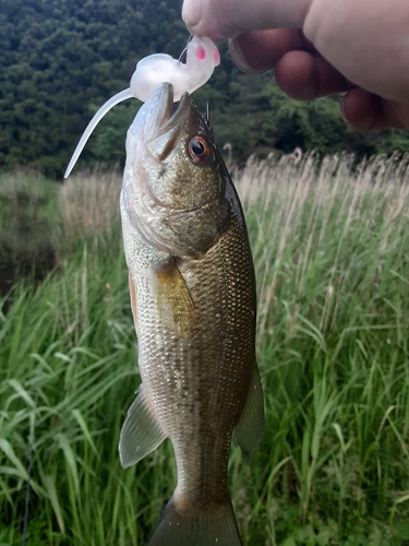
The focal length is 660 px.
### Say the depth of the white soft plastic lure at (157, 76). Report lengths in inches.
10.5 inches or so.

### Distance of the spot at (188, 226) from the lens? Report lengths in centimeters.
I'd say 26.4 centimeters.

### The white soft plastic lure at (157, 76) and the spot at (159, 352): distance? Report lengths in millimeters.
Roughly 110 millimeters in a straight line.

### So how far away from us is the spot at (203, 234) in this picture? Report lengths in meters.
It's 0.264 meters away.

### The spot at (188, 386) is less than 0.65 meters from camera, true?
yep

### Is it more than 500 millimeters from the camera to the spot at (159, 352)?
nope

